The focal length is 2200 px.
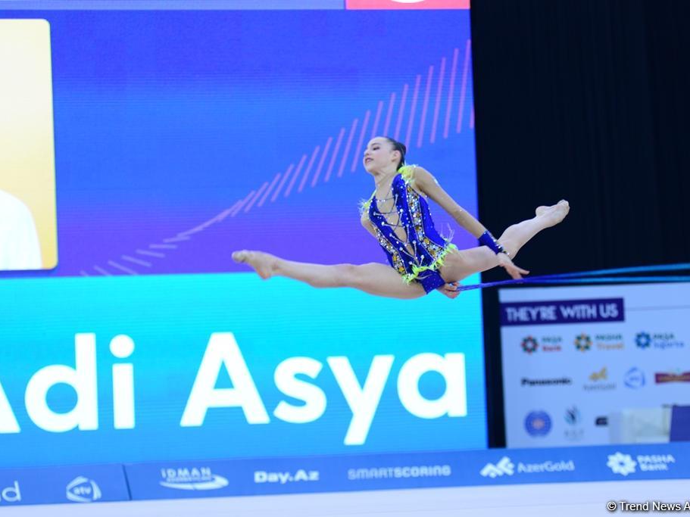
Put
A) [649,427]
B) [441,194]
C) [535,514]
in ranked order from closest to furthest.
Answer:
1. [441,194]
2. [535,514]
3. [649,427]

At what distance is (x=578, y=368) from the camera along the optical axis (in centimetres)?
1666

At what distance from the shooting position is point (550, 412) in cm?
1661

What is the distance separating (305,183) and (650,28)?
352cm

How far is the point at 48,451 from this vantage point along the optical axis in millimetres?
14666

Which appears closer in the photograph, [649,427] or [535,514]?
[535,514]

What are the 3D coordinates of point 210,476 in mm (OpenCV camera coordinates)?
(-906, 1474, 14833)

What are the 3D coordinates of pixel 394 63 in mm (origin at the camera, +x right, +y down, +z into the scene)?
(347, -1351, 15235)

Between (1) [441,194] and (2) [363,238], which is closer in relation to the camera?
(1) [441,194]

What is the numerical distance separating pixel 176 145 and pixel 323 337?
65.1 inches

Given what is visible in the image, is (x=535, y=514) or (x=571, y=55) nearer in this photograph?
(x=535, y=514)

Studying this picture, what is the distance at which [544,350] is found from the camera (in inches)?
654

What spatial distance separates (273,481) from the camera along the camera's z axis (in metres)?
15.0

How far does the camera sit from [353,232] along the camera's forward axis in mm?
15188

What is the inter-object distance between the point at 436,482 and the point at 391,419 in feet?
1.76

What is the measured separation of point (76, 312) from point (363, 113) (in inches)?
95.0

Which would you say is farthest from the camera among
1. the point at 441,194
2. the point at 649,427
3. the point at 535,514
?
the point at 649,427

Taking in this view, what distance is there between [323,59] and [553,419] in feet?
11.3

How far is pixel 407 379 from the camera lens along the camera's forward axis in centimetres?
1509

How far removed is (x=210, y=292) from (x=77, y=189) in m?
1.14

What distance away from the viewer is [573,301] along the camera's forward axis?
16724mm

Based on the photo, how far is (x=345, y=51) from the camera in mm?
15180

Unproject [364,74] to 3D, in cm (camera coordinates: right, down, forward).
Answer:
(14, -127, 1520)
